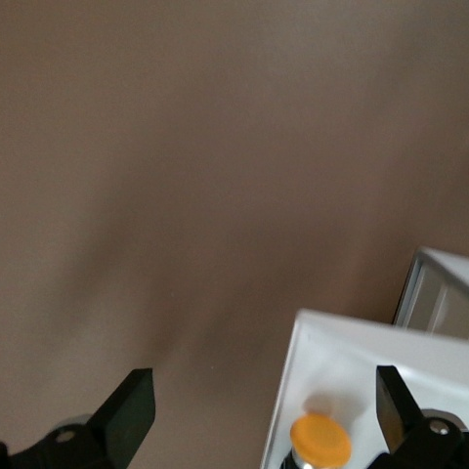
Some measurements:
### Tell me whether the yellow cap at (x=321, y=442) is left or right of the end effector.
My answer: right.

### How much reach is still needed along the approach axis to get level with the yellow cap at (x=321, y=442) (cm)?
Approximately 5.4 centimeters.

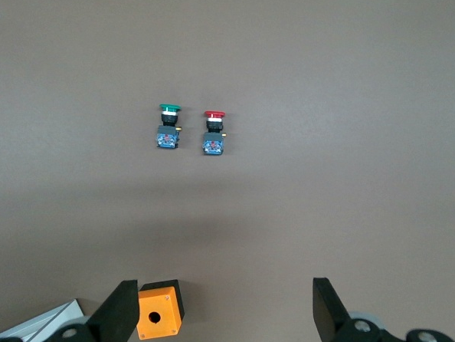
### Tell me whether the metal bolt at (x=426, y=337) is left or right of the end effector.
My answer: right.

### How much reach is still needed along the approach axis to get level with the orange box at (x=159, y=297) (cm)?
Approximately 34.9 centimeters.

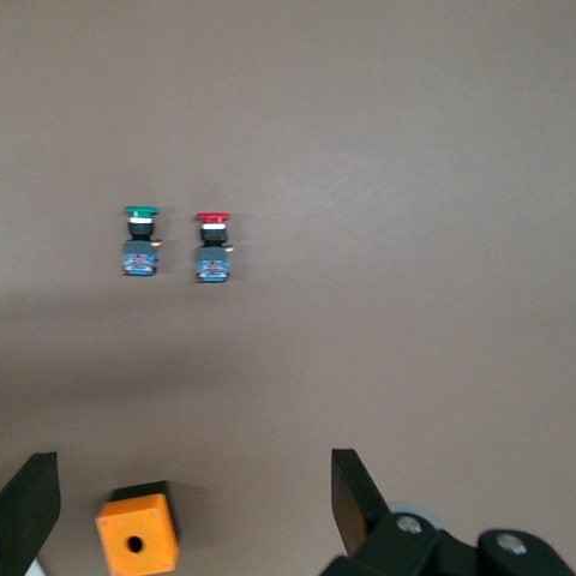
### Tell me whether the orange box at (x=136, y=531) is left or right of the end effector.
My answer: left.

### How much reach is still needed along the approach axis to get level with the orange box at (x=136, y=531) (cm)?
Approximately 33.8 centimeters.

